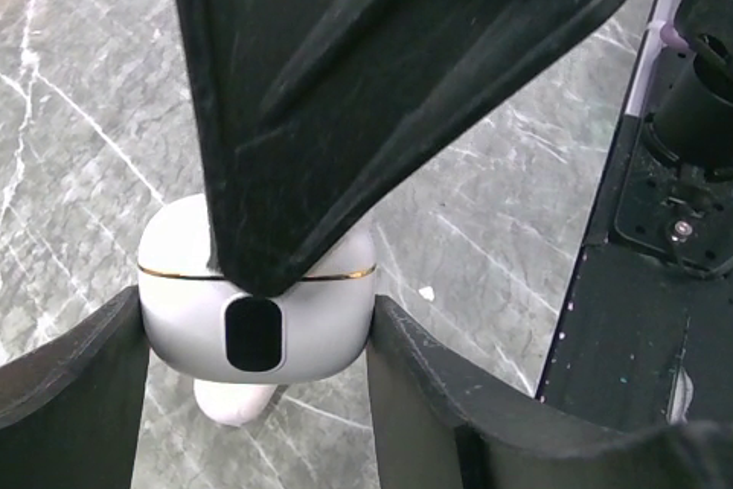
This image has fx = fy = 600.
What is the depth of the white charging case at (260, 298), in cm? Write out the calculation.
Physical span ≈ 5.2 cm
Opposite edges: (138, 275), (370, 319)
Span in pixels = √((370 - 138)² + (319 - 275)²) = 236 px
Depth = focal length × physical span / span in pixels = 600 × 5.2 / 236 = 13.2 cm
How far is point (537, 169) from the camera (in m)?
0.401
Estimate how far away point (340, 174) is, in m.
0.100
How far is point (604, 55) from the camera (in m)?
0.465
